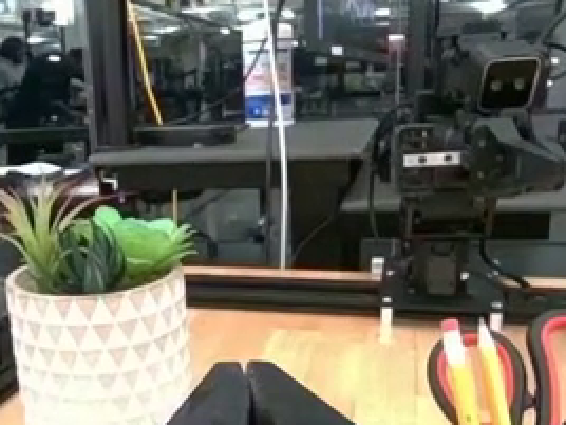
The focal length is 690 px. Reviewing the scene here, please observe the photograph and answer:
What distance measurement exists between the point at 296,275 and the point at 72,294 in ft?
1.489

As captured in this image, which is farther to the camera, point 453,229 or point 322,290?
point 322,290

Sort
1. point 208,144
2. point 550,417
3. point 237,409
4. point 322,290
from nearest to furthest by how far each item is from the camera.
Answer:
point 237,409
point 550,417
point 322,290
point 208,144

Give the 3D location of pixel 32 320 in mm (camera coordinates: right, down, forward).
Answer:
(-169, 72, 439)

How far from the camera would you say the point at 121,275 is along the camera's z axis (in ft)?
1.457

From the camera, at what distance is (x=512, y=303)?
0.746m

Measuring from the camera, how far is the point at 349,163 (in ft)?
3.568

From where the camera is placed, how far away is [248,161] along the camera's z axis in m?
1.092

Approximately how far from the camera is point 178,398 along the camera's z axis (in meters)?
0.470

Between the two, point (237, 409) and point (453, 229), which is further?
point (453, 229)

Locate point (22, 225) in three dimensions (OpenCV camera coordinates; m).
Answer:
(-0.179, 0.008, 0.451)

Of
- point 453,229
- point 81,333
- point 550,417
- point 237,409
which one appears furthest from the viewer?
point 453,229

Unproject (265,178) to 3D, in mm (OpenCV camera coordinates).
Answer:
(-32, -51, 1091)

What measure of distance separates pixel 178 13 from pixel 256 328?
2.794 metres

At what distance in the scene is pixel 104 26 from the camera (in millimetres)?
1204

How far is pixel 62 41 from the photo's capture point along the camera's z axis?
11.548ft

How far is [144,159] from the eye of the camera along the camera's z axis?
1.129 m

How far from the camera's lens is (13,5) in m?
3.510

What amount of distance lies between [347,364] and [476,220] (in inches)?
8.08

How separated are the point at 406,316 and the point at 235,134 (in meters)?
0.588

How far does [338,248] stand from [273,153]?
18.1cm

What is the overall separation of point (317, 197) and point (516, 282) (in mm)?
372

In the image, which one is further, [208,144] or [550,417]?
[208,144]
